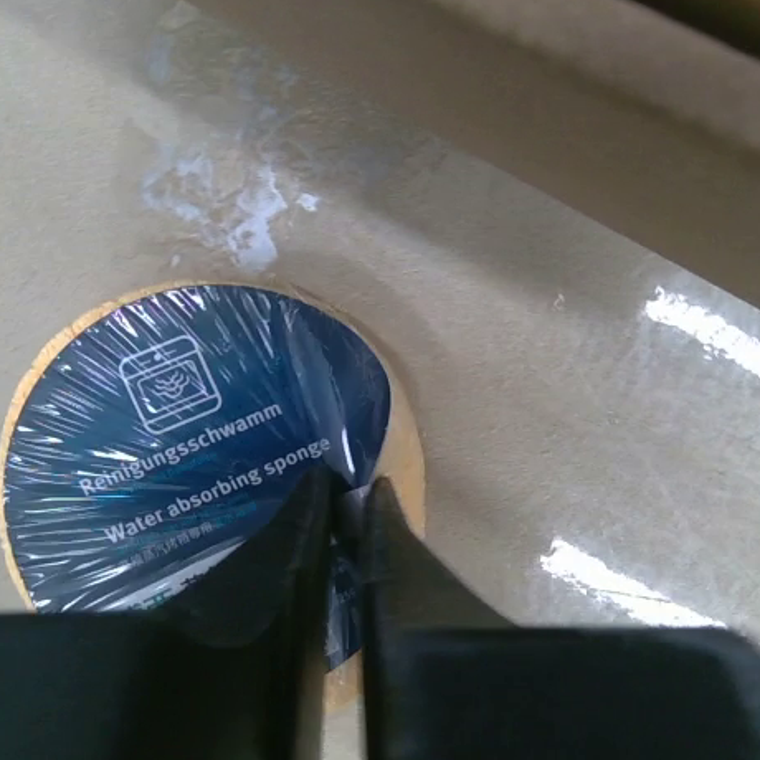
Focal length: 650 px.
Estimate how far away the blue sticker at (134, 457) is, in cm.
14.8
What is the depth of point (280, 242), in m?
0.17
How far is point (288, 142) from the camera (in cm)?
16.1
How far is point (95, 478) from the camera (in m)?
0.14
